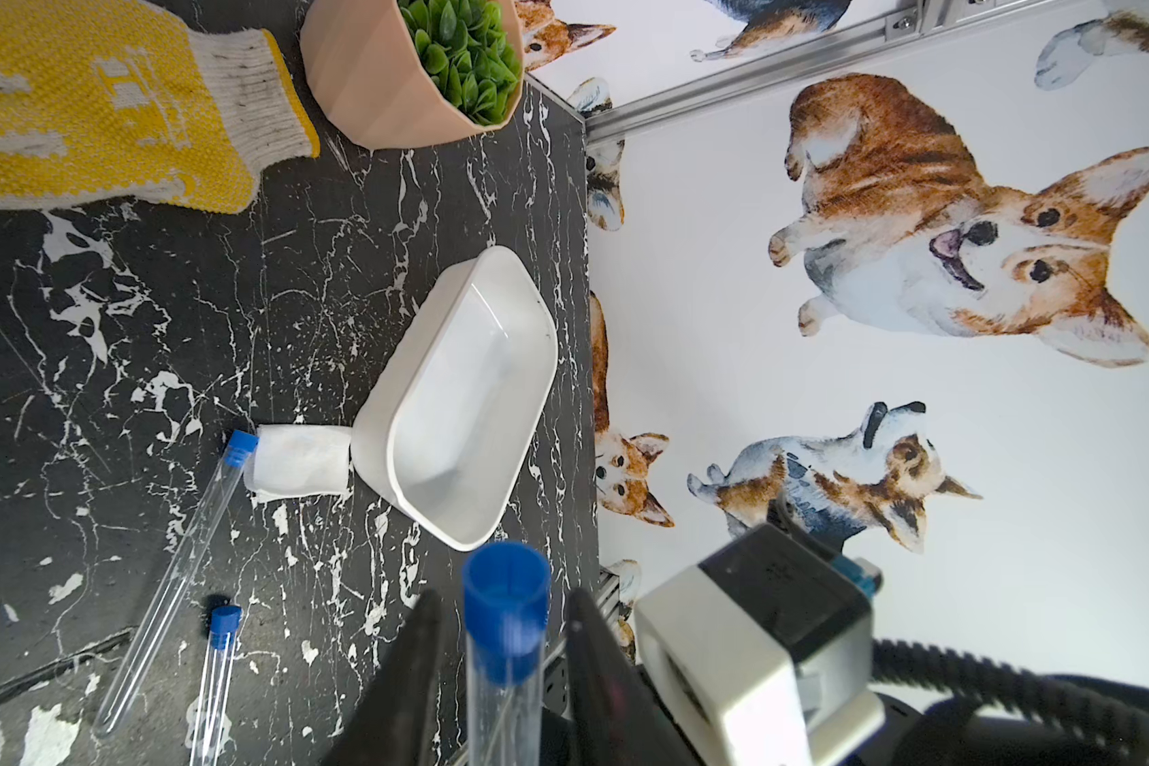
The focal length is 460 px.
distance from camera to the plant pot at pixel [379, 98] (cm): 30.5
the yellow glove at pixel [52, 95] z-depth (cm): 22.1
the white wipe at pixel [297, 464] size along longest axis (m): 0.074
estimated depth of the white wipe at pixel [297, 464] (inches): 12.6
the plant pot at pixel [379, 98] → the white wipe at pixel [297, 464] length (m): 0.241
